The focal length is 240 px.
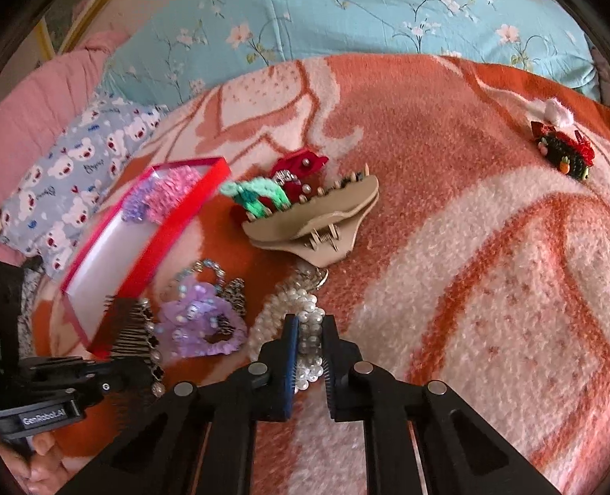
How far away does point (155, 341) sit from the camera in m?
0.15

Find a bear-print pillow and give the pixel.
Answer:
(77, 177)

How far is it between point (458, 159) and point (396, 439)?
0.23 meters

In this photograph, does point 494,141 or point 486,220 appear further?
point 494,141

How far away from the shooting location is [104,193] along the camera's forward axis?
0.45 m

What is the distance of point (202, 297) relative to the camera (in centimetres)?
16.3

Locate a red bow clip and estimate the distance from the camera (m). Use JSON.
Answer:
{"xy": [297, 170], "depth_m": 0.260}

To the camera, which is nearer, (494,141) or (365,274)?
(365,274)

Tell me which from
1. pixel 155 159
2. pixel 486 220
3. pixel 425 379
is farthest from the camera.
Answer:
pixel 155 159

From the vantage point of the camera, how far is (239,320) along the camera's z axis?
6.66 inches

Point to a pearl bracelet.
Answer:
(302, 303)

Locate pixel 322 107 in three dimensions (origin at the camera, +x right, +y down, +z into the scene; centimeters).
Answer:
(2.8, -23.1, 35.2)

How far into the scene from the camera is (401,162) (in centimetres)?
21.8

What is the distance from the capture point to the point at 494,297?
0.11m

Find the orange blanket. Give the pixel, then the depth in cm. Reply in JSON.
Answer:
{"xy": [479, 264], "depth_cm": 12.5}

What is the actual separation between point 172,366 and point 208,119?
1.547 feet

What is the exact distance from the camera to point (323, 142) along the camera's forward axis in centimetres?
30.4

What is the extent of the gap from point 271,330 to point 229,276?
0.09 meters

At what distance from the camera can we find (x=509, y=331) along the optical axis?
8.9 centimetres

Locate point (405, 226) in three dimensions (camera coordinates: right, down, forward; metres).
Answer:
(0.073, -0.015, 0.167)

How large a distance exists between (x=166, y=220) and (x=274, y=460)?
9.38 inches

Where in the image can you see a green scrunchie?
[259, 195]
